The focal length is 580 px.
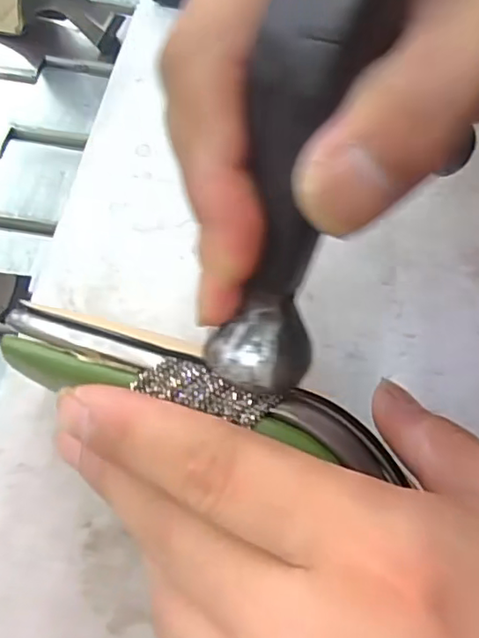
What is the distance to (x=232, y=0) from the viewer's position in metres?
0.11

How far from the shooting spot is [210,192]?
0.12 meters

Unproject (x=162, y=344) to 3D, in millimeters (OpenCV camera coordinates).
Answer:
(-21, 6, 165)

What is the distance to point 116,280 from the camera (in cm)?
26.3

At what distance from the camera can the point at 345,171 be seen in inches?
4.20

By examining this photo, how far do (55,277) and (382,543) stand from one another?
19.3 centimetres

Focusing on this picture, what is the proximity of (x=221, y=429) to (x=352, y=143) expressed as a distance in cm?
7.2

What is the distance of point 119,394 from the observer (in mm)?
151

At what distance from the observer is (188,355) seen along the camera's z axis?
0.16 m

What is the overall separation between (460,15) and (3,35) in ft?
1.22

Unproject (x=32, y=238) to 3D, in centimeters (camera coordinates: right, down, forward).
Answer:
(-11.5, -4.7, 33.3)

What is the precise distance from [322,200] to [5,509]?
0.18m

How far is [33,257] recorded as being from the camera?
12.73 inches

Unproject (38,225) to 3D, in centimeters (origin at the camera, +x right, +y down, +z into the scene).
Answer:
(-11.3, -5.6, 33.7)

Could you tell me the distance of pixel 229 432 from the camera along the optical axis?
139 mm

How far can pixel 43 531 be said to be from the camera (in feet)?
0.73
